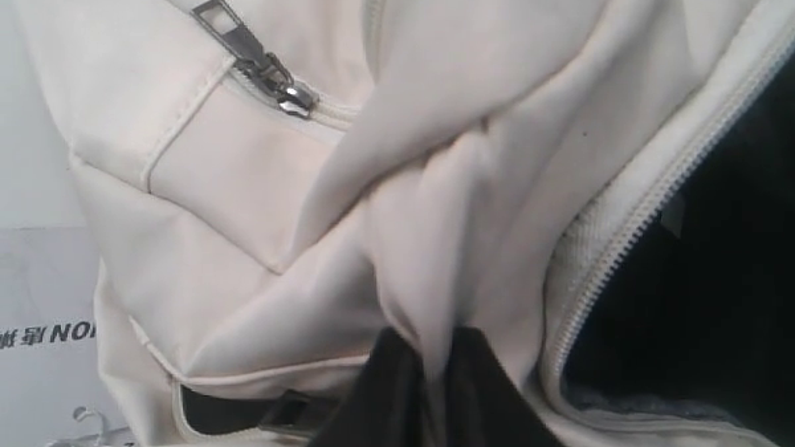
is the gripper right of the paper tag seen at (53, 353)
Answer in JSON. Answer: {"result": true}
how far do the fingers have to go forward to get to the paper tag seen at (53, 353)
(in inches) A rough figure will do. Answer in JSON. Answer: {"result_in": 3}
